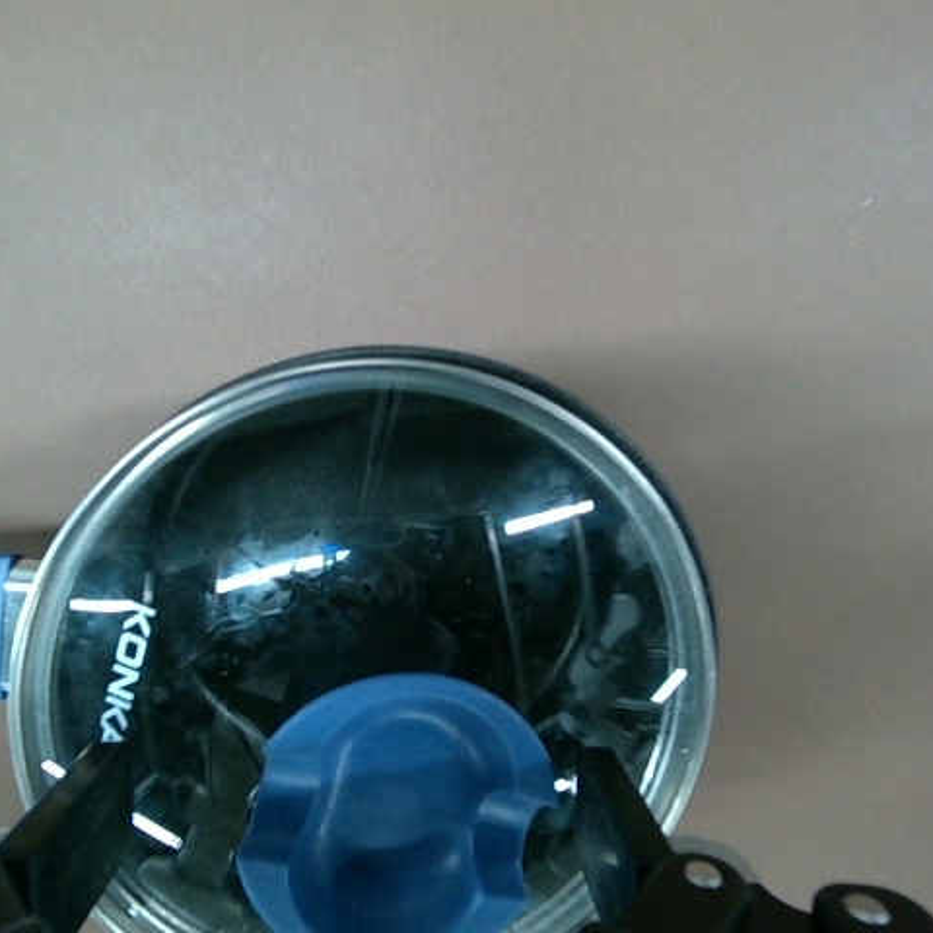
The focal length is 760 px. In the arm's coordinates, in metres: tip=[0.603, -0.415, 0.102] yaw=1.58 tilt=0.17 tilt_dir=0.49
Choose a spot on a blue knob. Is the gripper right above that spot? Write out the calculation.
Blue knob: at (399, 807)
Where the gripper would land: (357, 759)
Offset right in the image ≈ 0.008 m
Offset up in the image ≈ 0.006 m, ignoring height (the point only appears below the landing spot because of the viewpoint)
Image right, in the arm's axes = (cos(yaw), sin(yaw)) = (cos(1.58), sin(1.58)) = (-0.009, 1.000)
Image up, in the arm's axes = (-sin(yaw), cos(yaw)) = (-1.000, -0.009)
Move = offset right · image right + offset up · image up = 0.008 · (-0.009, 1.000) + 0.006 · (-1.000, -0.009) = (-0.006, 0.008) m
New position = tip + move = (0.603, -0.415) + (-0.006, 0.008) = (0.597, -0.407) m
Length of the move = √((-0.006)² + 0.008²) = 0.010 m
Lined up (within 0.02 m)? 0.010 < 0.02, so yes
